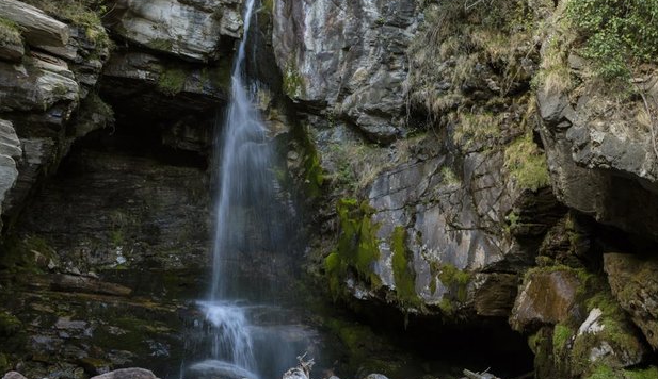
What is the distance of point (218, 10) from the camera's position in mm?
15127

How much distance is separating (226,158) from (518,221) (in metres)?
8.16

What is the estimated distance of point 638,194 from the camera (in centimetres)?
785

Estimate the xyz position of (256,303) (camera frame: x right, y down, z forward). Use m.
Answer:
(-1.57, 2.48, 14.54)

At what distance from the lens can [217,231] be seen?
16.1 meters

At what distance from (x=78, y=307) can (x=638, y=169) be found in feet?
32.1

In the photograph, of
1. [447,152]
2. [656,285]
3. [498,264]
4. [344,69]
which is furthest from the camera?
[344,69]

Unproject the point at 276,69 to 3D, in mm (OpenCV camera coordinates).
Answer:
(-1242, -2856, 15893)

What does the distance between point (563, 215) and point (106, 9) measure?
32.9ft

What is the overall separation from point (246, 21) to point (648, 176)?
38.1ft

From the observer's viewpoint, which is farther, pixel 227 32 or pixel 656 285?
pixel 227 32

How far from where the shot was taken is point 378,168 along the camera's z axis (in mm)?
13504

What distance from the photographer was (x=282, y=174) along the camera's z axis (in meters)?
15.8

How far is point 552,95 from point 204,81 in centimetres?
907

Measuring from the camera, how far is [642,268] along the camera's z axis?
7.99 meters

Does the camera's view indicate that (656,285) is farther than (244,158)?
No

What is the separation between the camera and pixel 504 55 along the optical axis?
468 inches

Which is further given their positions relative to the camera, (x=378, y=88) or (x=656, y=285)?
(x=378, y=88)

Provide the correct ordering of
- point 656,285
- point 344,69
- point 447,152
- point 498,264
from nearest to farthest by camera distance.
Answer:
point 656,285 < point 498,264 < point 447,152 < point 344,69

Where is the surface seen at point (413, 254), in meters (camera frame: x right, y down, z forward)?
(1.49, 1.16, 11.73)

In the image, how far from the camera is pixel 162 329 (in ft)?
40.2

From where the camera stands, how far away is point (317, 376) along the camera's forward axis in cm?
1197

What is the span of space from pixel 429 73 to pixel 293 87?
3.23m
